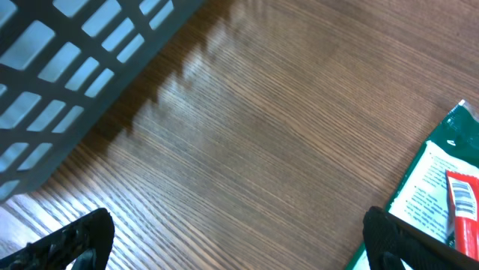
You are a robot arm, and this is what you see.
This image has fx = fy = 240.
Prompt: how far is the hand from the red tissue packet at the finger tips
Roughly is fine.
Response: 21 centimeters.

